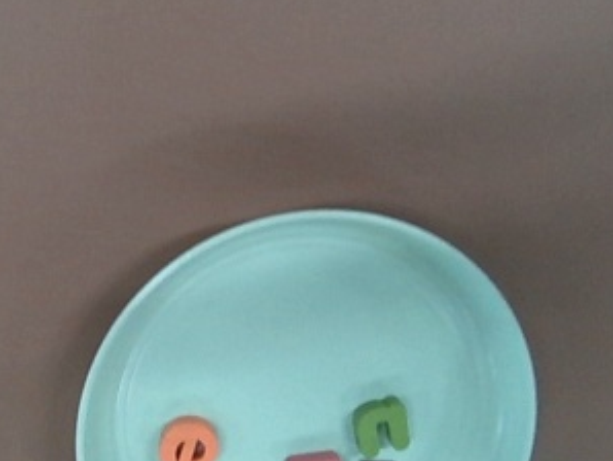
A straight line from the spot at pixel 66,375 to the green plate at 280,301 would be 10cm long.
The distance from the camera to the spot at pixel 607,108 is 37cm.
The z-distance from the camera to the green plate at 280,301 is 35cm.
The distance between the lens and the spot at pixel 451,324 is 36cm.
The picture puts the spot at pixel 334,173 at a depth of 34cm.
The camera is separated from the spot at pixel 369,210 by 35cm.
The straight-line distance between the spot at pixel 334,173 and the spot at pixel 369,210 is 2cm.
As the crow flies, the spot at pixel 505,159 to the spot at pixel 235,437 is 17cm.
